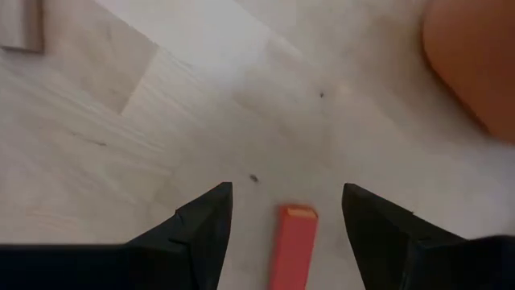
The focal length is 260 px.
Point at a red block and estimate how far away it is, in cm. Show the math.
Pixel: (298, 216)
Edges: (275, 245), (311, 251)
Apparent size = sqrt((311 - 275)^2 + (251 - 245)^2) = 36 px
Physical size ≈ 2.3 cm
Depth = focal length * physical size / apparent size = 260 * 2.3 / 36 = 16.6 cm
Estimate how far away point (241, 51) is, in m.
0.156
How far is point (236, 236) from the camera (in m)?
0.176
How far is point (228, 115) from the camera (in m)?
0.162
